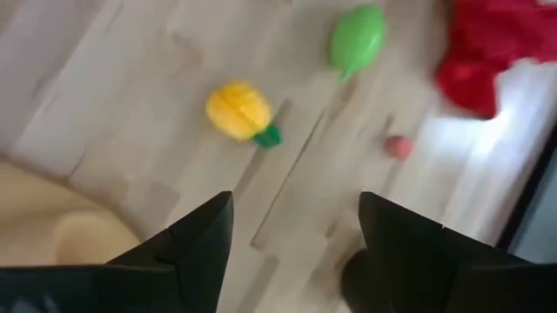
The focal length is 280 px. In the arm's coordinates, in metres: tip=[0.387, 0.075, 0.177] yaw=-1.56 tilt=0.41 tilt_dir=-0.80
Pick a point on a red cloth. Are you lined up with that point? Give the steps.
Red cloth: pixel (503, 29)
Where the gripper would land: (232, 158)
Error right in the image ≈ 0.290 m
Error up in the image ≈ 0.138 m
Image right, in the arm's axes = (cos(yaw), sin(yaw)) = (cos(-1.56), sin(-1.56)) = (0.011, -1.000)
Image up, in the arm's axes = (-sin(yaw), cos(yaw)) = (1.000, 0.011)
Move = error right × image right + error up × image up = 0.290 × (0.011, -1.000) + 0.138 × (1.000, 0.011) = (0.141, -0.288) m
Goal = tip + move = (0.387, 0.075) + (0.141, -0.288) = (0.528, -0.213) m
Length of the move = √(0.141² + (-0.288)²) = 0.321 m
Lined up (within 0.02 m)? 0.321 ≥ 0.02, so no
